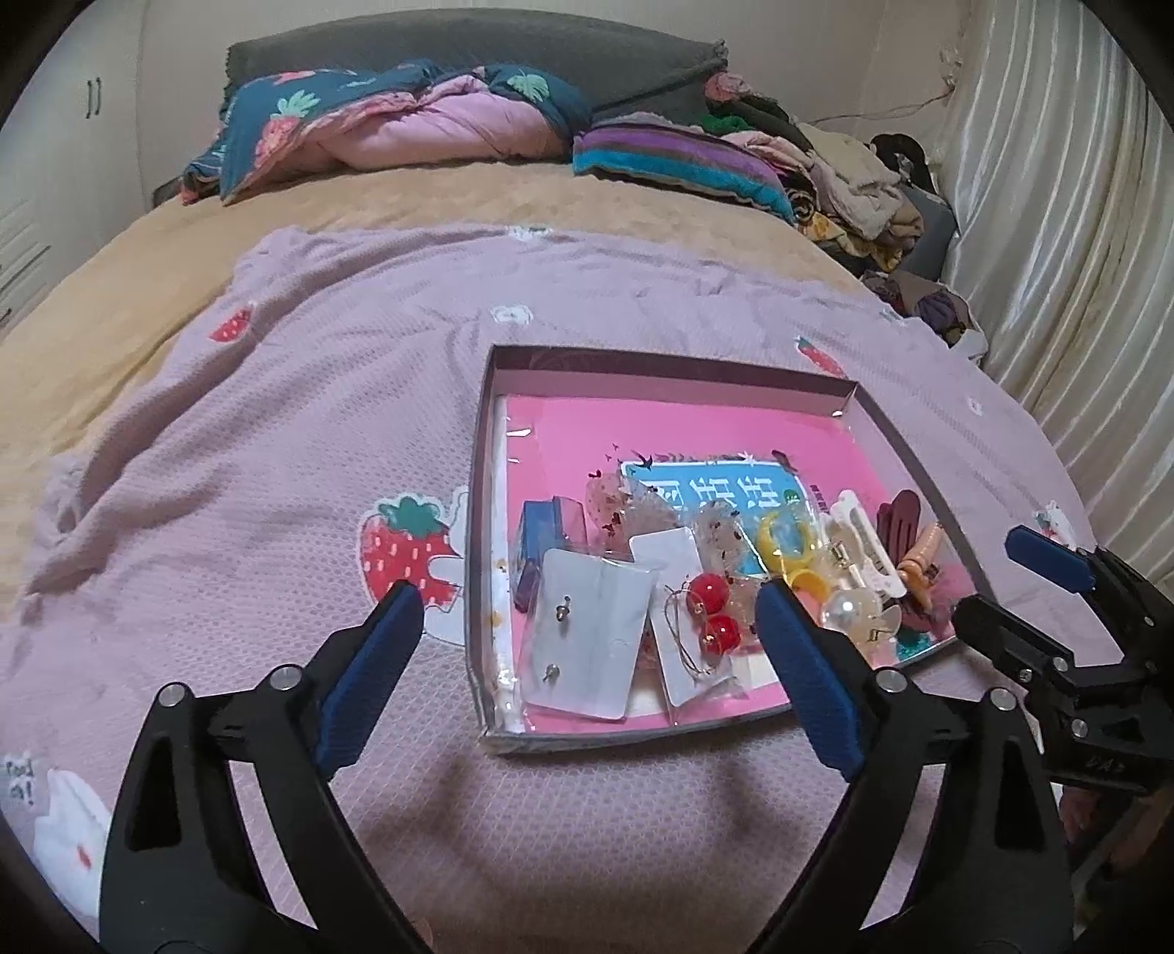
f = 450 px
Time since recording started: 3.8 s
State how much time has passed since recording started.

3.8 s

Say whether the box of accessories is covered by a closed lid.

No, it is open.

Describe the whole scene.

A bed is covered with a tan cover and a lilac blanket, and an open box of small accessories rests on top. Pillows and bedding lie near a grey headboard, with a pile of clothes and fabric beside pale curtains on the right. Black gripper parts with blue pads show in the foreground.

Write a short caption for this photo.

A shallow box of hair clips and other small accessories sits on a bed in front of a black gripper with blue pads.

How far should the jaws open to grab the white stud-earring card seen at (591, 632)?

1.6 in

